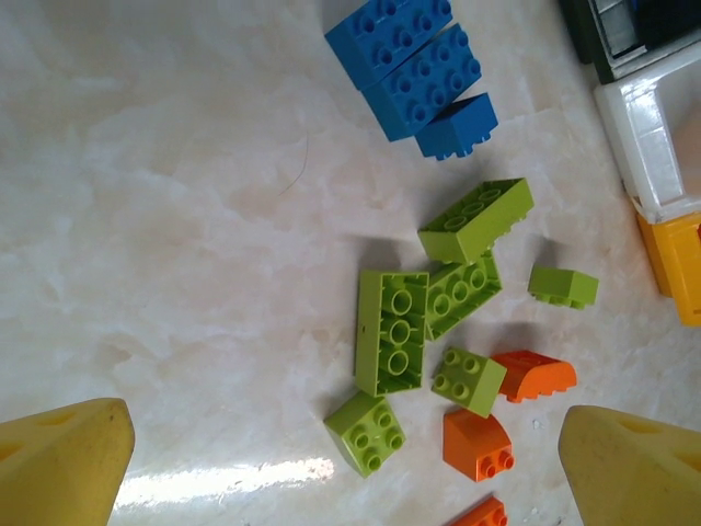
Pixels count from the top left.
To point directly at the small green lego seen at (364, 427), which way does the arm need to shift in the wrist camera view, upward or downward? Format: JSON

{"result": "down"}

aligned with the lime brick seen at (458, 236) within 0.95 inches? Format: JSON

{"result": false}

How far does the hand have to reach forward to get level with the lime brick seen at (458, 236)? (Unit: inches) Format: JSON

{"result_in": 5.6}

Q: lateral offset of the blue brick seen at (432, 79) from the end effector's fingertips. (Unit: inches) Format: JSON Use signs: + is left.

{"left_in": -1.7}

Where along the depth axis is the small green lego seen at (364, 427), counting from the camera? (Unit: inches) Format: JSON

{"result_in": 8.7}

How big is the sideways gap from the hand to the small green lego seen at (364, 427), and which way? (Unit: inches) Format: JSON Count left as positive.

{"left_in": -0.4}

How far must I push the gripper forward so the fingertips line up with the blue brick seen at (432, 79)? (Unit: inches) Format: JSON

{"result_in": 6.9}

